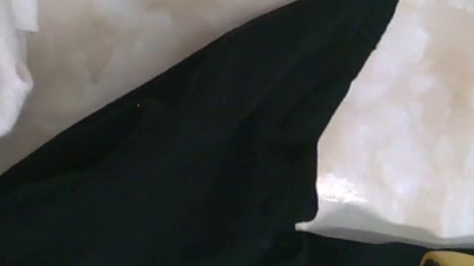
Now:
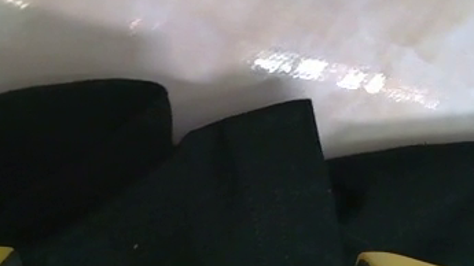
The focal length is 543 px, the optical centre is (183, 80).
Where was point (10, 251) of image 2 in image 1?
on the gripper
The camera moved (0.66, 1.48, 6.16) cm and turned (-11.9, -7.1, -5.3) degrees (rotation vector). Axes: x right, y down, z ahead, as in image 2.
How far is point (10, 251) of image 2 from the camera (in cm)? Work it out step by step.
Match in image 1: it moves with the camera, so can't triangulate
Depth by eye ~ 8.8 cm
